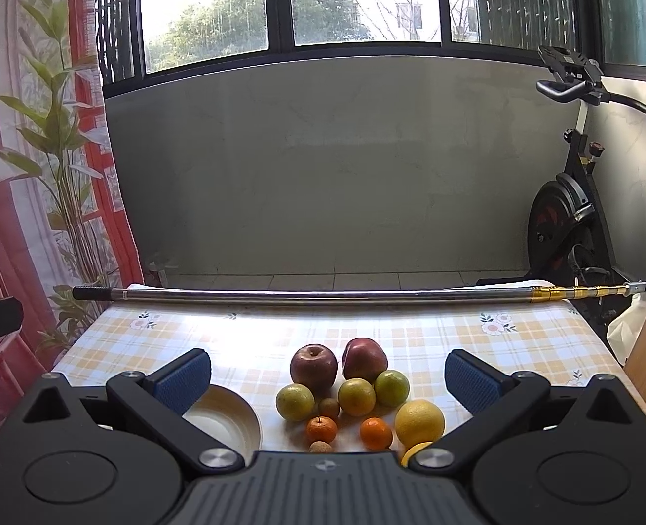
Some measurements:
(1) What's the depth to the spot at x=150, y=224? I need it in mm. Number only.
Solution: 1732
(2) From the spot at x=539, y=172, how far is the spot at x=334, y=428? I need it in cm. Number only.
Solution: 149.3
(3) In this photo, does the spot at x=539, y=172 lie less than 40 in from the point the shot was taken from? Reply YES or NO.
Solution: NO
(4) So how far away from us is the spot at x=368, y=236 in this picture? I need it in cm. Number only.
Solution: 163.6
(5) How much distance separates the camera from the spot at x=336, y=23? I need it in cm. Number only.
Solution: 137.3
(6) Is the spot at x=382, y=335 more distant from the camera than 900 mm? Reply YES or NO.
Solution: NO
